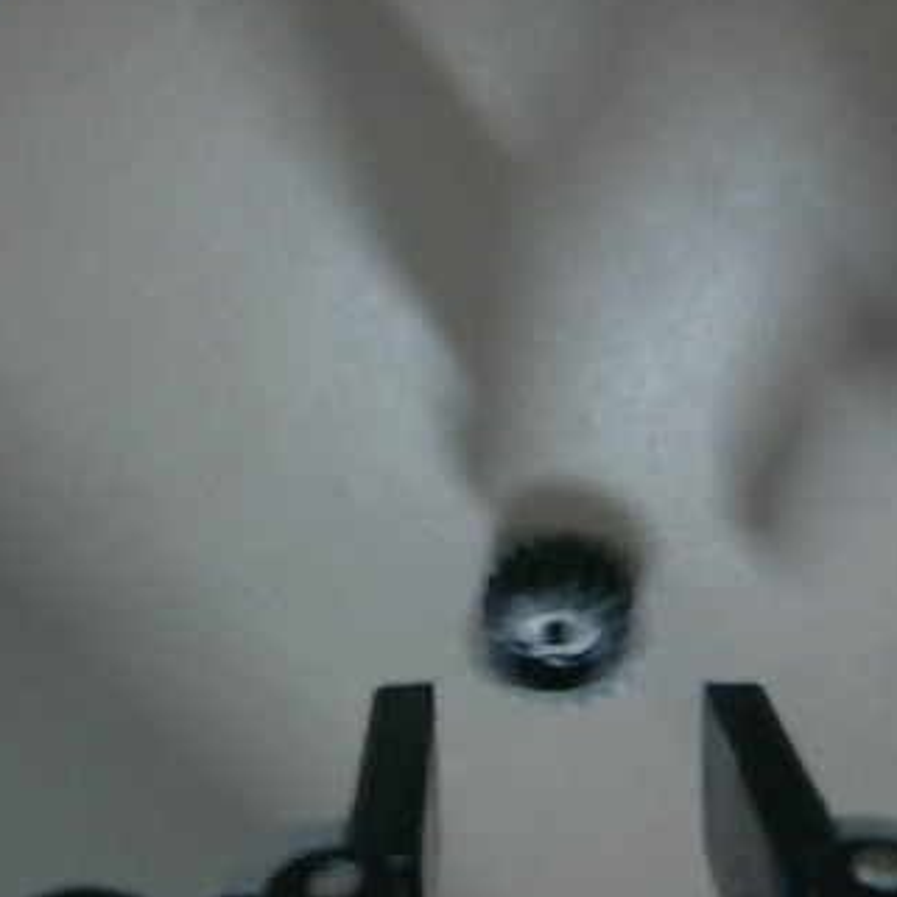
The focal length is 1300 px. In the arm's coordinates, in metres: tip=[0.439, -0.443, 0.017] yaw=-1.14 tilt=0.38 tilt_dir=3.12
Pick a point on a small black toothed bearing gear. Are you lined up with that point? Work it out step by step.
Small black toothed bearing gear: pixel (557, 610)
Going straight down, the gripper lands at: (587, 620)
Error right in the image: about -0.004 m
Error up in the image: about 0.001 m
Image right, in the arm's axes = (cos(yaw), sin(yaw)) = (cos(-1.14), sin(-1.14)) = (0.418, -0.909)
Image up, in the arm's axes = (-sin(yaw), cos(yaw)) = (0.909, 0.418)
Move = error right * image right + error up * image up = -0.004 * (0.418, -0.909) + 0.001 * (0.909, 0.418) = (-0.001, 0.004) m
New position = tip + move = (0.439, -0.443) + (-0.001, 0.004) = (0.438, -0.439) m
Distance to move = sqrt((-0.001)^2 + 0.004^2) = 0.004 m
Lined up (within 0.02 m)? 0.004 < 0.02, so yes
